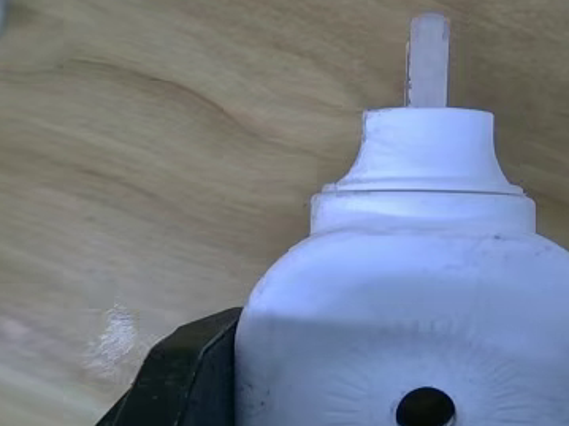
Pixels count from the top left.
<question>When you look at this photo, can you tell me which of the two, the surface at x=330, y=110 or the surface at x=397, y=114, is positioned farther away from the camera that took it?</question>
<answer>surface at x=330, y=110</answer>
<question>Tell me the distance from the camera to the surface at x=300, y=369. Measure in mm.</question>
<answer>84</answer>
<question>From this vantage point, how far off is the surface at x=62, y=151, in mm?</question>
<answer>145</answer>
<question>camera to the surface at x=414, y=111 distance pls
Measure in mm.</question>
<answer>87</answer>
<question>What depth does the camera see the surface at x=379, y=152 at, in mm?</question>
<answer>89</answer>
